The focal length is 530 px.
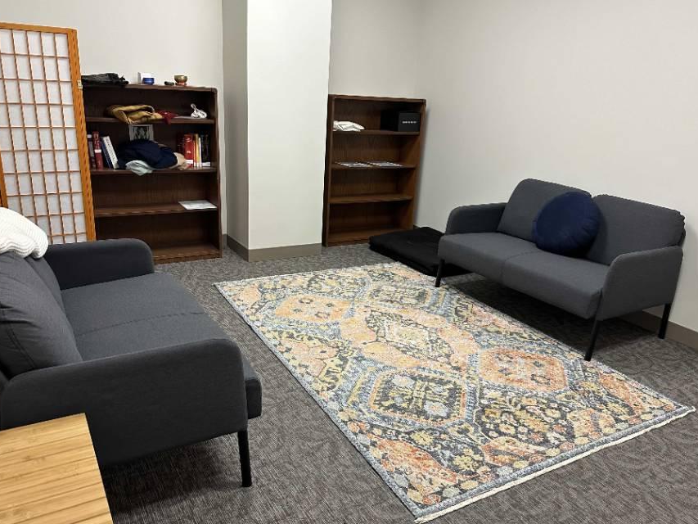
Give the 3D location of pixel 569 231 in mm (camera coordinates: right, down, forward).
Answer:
(1353, -188, 3276)

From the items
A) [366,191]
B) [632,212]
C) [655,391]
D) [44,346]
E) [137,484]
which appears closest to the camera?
[44,346]

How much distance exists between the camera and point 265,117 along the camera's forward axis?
154 inches

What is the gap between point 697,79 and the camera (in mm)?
2943

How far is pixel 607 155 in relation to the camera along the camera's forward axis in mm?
3445

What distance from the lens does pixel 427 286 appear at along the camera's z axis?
12.6ft

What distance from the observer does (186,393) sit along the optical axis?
1.61 m

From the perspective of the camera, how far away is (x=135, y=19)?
3782 mm

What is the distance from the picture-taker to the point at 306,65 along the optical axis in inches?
156

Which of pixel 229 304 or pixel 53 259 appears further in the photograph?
pixel 229 304

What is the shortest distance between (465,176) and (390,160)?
0.87 metres

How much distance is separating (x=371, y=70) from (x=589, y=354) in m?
3.13

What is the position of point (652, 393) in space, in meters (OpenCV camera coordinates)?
(1.46, 0.63, 2.57)

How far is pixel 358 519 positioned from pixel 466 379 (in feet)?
3.45

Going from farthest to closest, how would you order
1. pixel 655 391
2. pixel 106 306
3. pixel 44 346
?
pixel 655 391
pixel 106 306
pixel 44 346

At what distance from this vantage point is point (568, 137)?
12.1ft

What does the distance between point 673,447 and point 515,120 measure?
262 centimetres

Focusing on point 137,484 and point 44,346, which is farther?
point 137,484

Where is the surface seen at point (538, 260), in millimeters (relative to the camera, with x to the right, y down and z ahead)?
(1135, -7, 3197)

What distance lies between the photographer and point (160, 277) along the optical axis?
8.20ft

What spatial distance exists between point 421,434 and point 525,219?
6.83ft

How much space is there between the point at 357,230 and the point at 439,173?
3.07 feet

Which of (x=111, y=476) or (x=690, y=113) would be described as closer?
(x=111, y=476)
